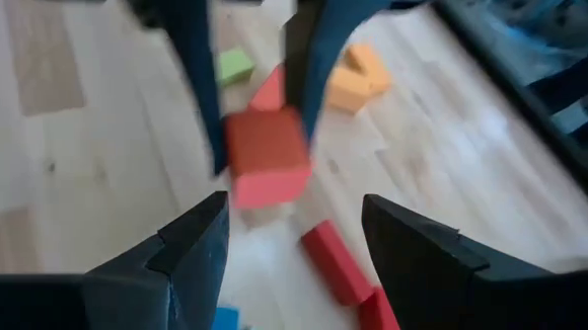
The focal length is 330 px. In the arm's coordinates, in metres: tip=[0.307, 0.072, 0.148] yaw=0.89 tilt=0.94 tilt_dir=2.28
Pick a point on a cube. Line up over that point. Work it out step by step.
Cube: at (266, 153)
Going straight down, the gripper lands at: (232, 286)
Gap right in the picture ≈ -0.010 m, after correcting for the viewing angle (in raw pixels, the point is right of the landing spot)
Gap up in the picture ≈ 0.023 m
Picture right, in the arm's axes = (cos(yaw), sin(yaw)) = (cos(0.89), sin(0.89)) = (0.629, 0.777)
Picture up, in the arm's axes = (-sin(yaw), cos(yaw)) = (-0.777, 0.629)
Move = gap right × picture right + gap up × picture up = -0.010 × (0.629, 0.777) + 0.023 × (-0.777, 0.629) = (-0.024, 0.007) m
Target = tip + move = (0.307, 0.072) + (-0.024, 0.007) = (0.283, 0.079) m
Length of the move = √((-0.024)² + 0.007²) = 0.025 m
Already lined up (within 0.02 m)? 0.025 ≥ 0.02, so no
